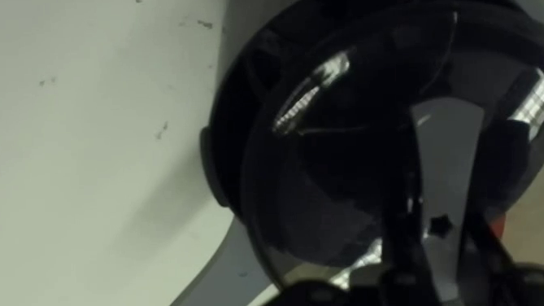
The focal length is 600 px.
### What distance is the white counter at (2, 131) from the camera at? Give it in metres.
0.288 m.

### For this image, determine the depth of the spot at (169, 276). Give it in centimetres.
34.1 cm.

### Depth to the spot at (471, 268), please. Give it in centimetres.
15.3 cm.

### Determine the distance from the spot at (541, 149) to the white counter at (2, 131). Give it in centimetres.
23.6 cm.

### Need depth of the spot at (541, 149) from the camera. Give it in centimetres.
16.1 cm.

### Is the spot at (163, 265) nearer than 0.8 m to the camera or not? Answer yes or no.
Yes.

